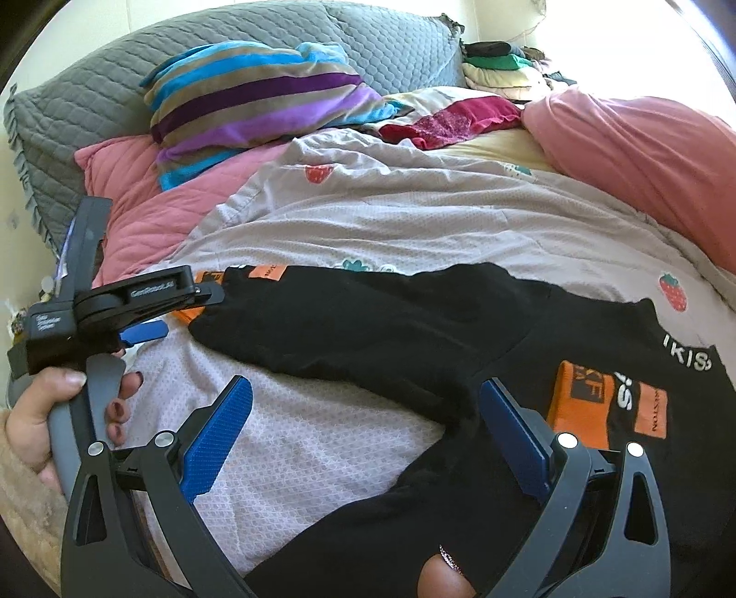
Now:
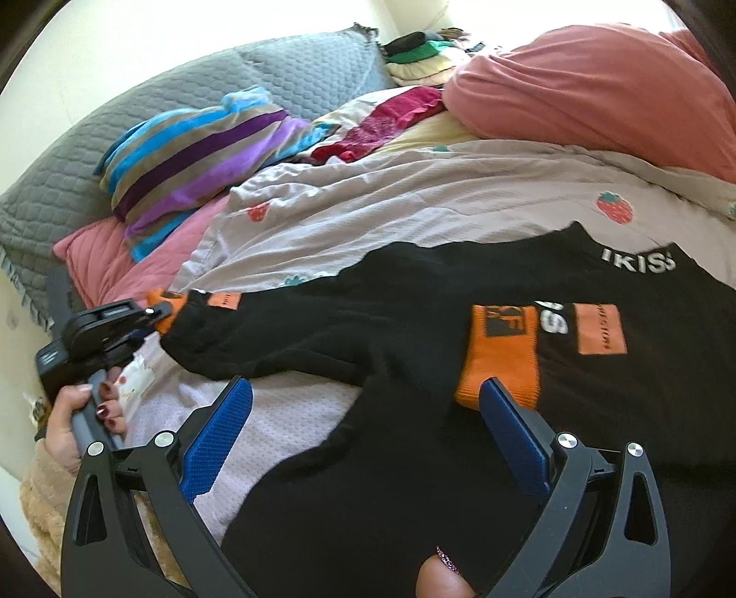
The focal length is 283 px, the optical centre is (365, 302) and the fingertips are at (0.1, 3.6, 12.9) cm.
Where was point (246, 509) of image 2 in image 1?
[288, 551]
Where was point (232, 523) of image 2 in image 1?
[265, 561]
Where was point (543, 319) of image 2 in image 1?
[618, 392]
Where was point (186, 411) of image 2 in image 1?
[200, 394]
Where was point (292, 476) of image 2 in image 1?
[355, 521]
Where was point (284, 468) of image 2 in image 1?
[348, 512]
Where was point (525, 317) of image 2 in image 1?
[604, 385]
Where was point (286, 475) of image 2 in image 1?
[349, 520]
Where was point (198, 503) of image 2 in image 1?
[202, 510]
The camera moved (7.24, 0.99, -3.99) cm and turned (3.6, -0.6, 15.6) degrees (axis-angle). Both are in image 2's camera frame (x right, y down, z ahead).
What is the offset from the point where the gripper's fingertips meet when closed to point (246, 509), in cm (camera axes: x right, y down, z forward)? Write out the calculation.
Same point in image 1: (288, 551)
Lens distortion: too large to triangulate
Estimated depth ≈ 12.6 cm
Right of the camera ≈ -7.3 cm
Down from the camera ≈ 12.6 cm
Offset = (right, down, depth) - fingertips = (-7.3, 12.6, 12.6) - (0.1, 3.6, 12.9) = (-7.4, 9.0, -0.3) cm
If I closed now, would that point be between the fingertips? no
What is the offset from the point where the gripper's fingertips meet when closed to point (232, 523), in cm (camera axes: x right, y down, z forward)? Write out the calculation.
Same point in image 1: (265, 561)
Lens distortion: too large to triangulate
Estimated depth ≈ 12.2 cm
Right of the camera ≈ -8.4 cm
Down from the camera ≈ 13.9 cm
Offset = (right, down, depth) - fingertips = (-8.4, 13.9, 12.2) - (0.1, 3.6, 12.9) = (-8.5, 10.3, -0.7) cm
If I closed now, would that point be between the fingertips? no
